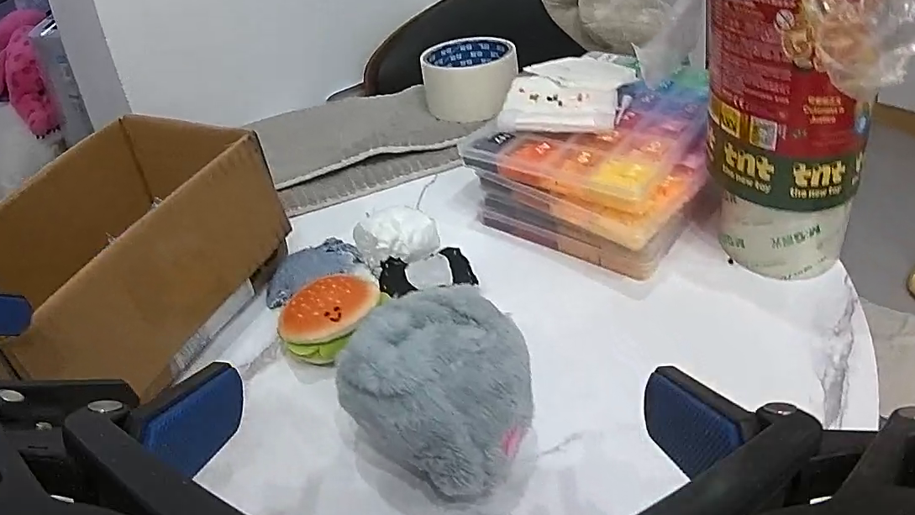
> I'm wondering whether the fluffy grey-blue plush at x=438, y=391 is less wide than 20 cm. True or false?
true
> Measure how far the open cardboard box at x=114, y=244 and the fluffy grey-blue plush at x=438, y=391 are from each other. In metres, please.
0.181 m
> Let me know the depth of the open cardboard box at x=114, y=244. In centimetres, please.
28.6 cm
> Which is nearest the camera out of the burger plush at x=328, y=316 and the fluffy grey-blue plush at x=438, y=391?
the fluffy grey-blue plush
